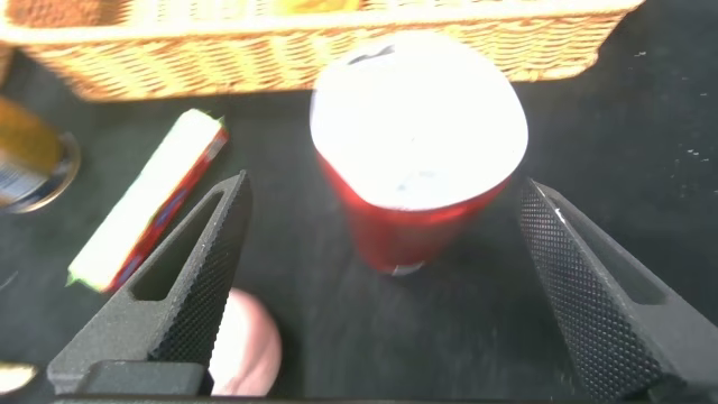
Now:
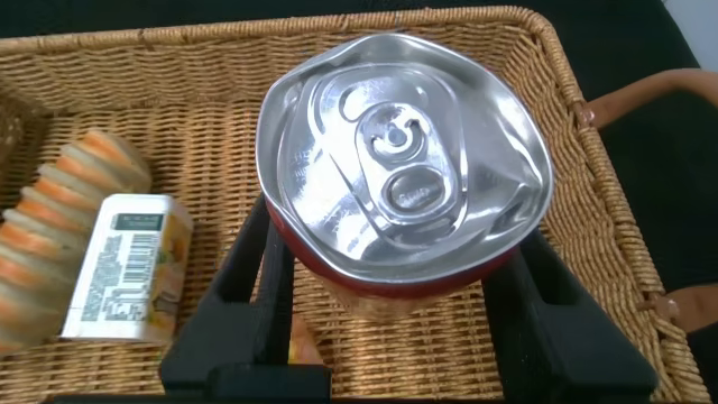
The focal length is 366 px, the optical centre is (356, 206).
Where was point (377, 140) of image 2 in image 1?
out of view
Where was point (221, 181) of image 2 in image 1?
out of view
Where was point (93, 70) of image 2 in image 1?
out of view
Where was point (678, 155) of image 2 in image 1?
out of view
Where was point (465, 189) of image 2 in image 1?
out of view
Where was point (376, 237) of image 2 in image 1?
out of view
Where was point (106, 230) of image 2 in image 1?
out of view
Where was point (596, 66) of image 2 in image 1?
out of view
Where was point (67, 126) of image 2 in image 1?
out of view
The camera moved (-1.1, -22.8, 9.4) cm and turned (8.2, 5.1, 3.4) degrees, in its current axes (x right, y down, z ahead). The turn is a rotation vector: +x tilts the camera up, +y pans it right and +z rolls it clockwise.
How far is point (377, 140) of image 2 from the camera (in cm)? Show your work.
Same point in image 1: out of view, so can't triangulate
Depth ≈ 9.6 cm
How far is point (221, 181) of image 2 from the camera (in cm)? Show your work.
Same point in image 1: out of view, so can't triangulate
Depth ≈ 26.9 cm
